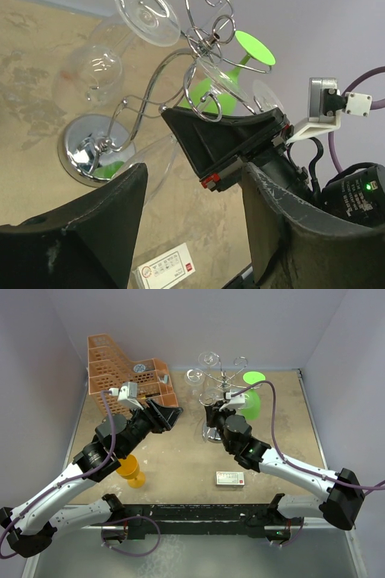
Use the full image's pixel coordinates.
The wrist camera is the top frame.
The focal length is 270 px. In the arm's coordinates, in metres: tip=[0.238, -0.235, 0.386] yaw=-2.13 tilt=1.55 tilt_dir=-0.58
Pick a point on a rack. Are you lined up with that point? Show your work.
Rack: pixel (206, 40)
Where the gripper would land if lowered vertically: (18, 281)
Error right in the image ≈ 0.042 m
Error up in the image ≈ 0.214 m
Image right, in the arm's axes = (cos(yaw), sin(yaw)) = (cos(-2.13), sin(-2.13)) = (-0.531, -0.848)
Image up, in the arm's axes = (-sin(yaw), cos(yaw)) = (0.848, -0.531)
Move = error right × image right + error up × image up = 0.042 × (-0.531, -0.848) + 0.214 × (0.848, -0.531) = (0.159, -0.149) m
New position = tip + move = (0.238, -0.235) + (0.159, -0.149) = (0.397, -0.384) m
Length of the move = √(0.159² + (-0.149)²) = 0.218 m
Lined up (within 0.02 m)? 0.218 ≥ 0.02, so no
